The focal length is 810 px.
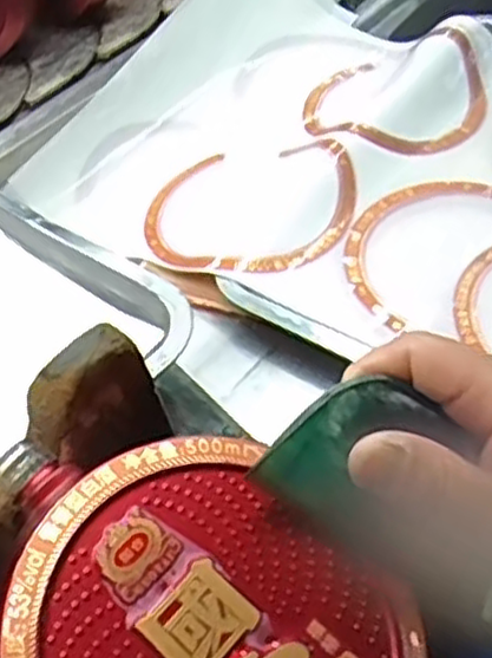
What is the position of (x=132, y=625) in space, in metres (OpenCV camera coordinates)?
(-0.034, 0.088, 0.238)

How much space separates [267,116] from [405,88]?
0.337 feet

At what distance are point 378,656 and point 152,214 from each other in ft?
1.187

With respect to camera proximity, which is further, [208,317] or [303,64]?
[303,64]

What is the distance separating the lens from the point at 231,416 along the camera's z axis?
441 millimetres

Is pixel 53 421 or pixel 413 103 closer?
pixel 53 421

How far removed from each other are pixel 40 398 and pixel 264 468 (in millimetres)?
87

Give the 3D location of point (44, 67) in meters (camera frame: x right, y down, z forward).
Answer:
(-0.158, -0.204, 0.629)

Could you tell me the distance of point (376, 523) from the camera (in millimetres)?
269

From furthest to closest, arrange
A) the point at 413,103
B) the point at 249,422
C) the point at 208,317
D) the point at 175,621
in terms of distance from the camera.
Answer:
the point at 413,103, the point at 208,317, the point at 249,422, the point at 175,621

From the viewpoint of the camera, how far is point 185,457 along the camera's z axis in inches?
10.60

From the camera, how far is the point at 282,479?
26.2 centimetres

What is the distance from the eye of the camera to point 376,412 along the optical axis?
27.3 centimetres

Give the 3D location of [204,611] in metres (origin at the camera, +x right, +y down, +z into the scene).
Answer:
(-0.013, 0.086, 0.245)

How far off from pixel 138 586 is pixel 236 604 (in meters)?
0.031

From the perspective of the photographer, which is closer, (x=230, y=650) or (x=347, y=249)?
(x=230, y=650)

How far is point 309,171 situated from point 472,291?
0.145 meters

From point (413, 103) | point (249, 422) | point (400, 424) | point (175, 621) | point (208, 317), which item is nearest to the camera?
point (175, 621)

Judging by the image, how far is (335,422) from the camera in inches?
10.55

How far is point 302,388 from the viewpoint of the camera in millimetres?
464

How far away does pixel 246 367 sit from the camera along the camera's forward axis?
0.473 m

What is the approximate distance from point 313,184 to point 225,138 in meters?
0.100

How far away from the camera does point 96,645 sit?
23.3 cm
